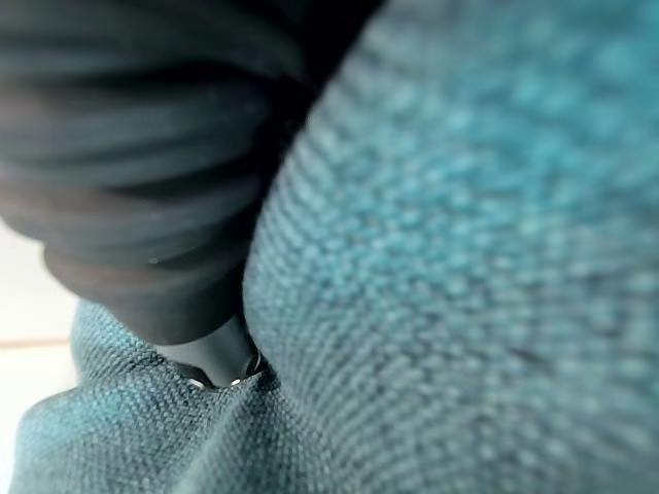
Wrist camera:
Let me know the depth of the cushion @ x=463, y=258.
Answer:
Approximately 46 mm
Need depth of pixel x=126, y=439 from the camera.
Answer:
Approximately 75 mm
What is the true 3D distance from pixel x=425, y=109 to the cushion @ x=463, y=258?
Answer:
Approximately 22 mm
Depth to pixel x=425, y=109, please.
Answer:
Approximately 43 mm
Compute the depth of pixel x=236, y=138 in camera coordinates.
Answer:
Approximately 54 mm
